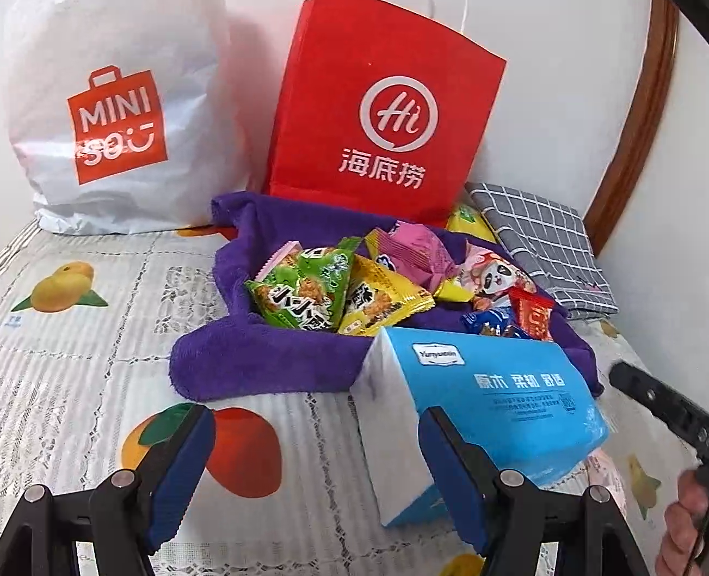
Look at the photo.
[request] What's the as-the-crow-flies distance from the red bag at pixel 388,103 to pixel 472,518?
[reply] Around 13.4 inches, point to point.
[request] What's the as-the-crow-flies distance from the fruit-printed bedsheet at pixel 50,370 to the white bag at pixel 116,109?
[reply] Around 8.5 inches, point to point.
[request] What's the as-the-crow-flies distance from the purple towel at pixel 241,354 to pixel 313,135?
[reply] Around 9.3 inches, point to point.
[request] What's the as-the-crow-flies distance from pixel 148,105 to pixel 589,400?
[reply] Around 15.5 inches, point to point.
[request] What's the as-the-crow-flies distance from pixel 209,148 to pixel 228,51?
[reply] Around 4.1 inches, point to point.
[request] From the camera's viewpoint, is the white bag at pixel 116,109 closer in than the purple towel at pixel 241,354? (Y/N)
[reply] N
